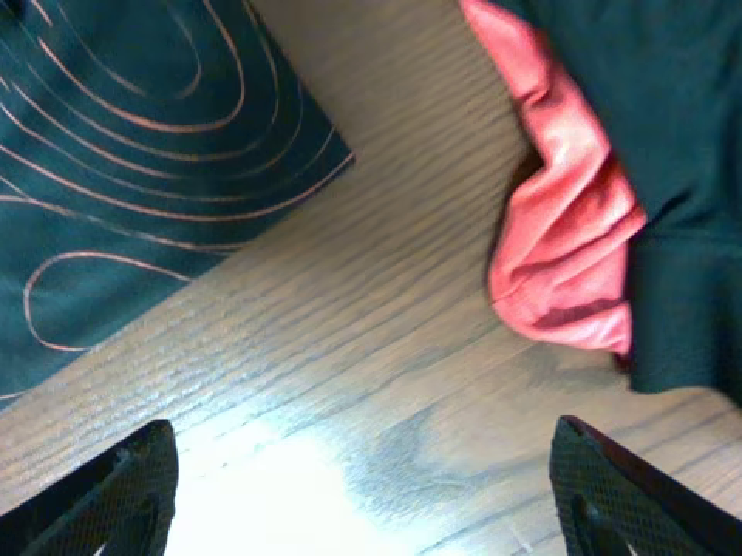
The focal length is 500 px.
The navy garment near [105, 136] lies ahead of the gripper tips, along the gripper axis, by five inches.
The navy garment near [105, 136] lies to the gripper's left.
